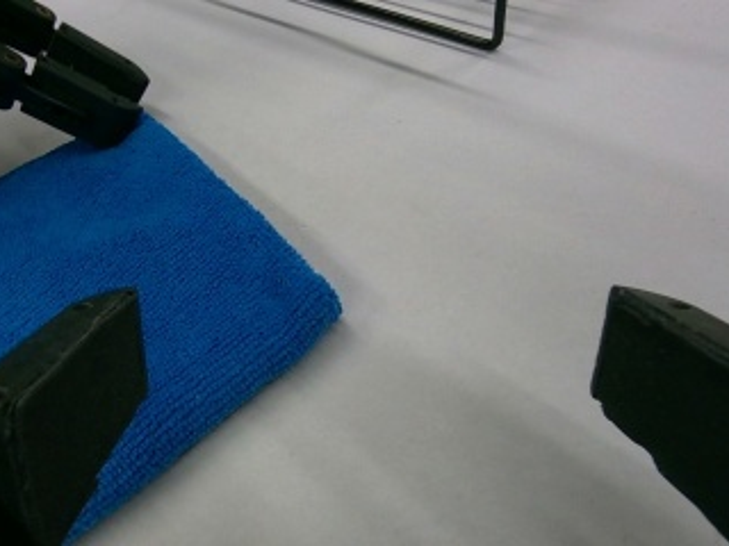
How far away does pixel x=493, y=442 sit from the point where this was shot? Use cm. A rough figure will do. Leave out the unit.
13

how far away is pixel x=208, y=337 from the camera in this shot
Use cm. A rough figure will do. Leave out the unit.
14

Do you think pixel x=629, y=108 or pixel x=634, y=253 is closer to the camera?
pixel x=634, y=253

Is pixel x=634, y=35 or is pixel x=105, y=217 the farther one from the camera?
pixel x=634, y=35

Depth to pixel x=707, y=67, please. Use cm. A rough figure will do. Leave out the unit.
19

